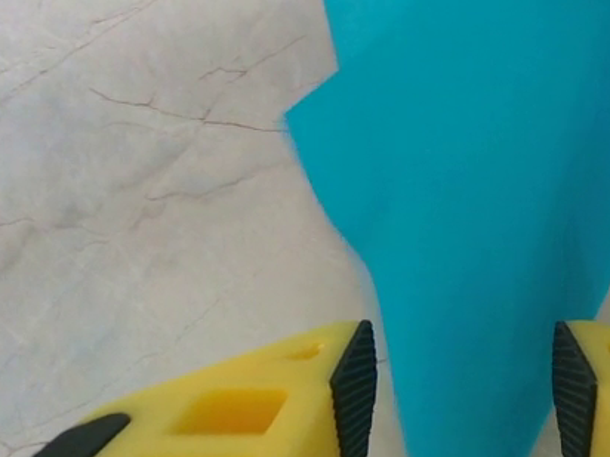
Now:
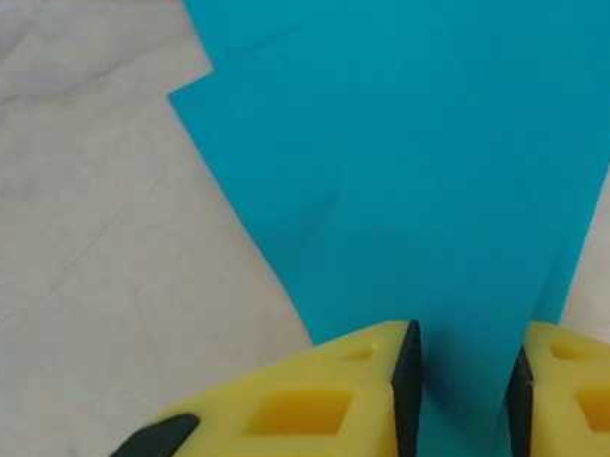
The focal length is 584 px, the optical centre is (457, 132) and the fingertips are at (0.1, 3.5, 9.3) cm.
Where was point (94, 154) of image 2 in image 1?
[218, 242]
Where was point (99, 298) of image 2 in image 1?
[206, 353]
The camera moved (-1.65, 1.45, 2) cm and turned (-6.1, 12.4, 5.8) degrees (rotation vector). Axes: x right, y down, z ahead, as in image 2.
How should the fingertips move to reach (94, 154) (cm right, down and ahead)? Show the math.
Same point in image 1: (218, 242)
Lens distortion: small
Corrected for the turn = (218, 242) rotated by (6.1, -12.4, -5.8) degrees = (71, 221)
Parallax in y = 221 − 154 = 67 px
Pixels from centre = 221 − 132 = 89 px
Depth = (focal length × move down − pixels from centre × move ahead) / parallax = (584 × 1.45 − 89 × 2) / 67 = (846.8 − 178) / 67 = 668.8 / 67 = 10.0 cm
Right of the camera = (x − centre x) × depth / focal length = (94 − 457) × 10.0 / 584 = -6.2 cm
Down from the camera = (y − centre y) × depth / focal length = (154 − 132) × 10.0 / 584 = 0.4 cm
Offset = (right, down, depth) − fingertips = (-6.2, 0.4, 10.0) − (0.1, 3.5, 9.3) = (-6.3, -3.1, 0.7) cm
If I closed now, would that point be between the fingertips? no
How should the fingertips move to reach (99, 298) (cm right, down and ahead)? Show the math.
Same point in image 1: (206, 353)
Lens distortion: too large to triangulate
Depth by eye ≈ 9.4 cm
Right of the camera = (x − centre x) × depth / focal length = (99 − 457) × 9.4 / 584 = -5.8 cm
Down from the camera = (y − centre y) × depth / focal length = (298 − 132) × 9.4 / 584 = 2.7 cm
Offset = (right, down, depth) − fingertips = (-5.8, 2.7, 9.4) − (0.1, 3.5, 9.3) = (-5.9, -0.8, 0.1) cm
If I closed now, would that point be between the fingertips? no
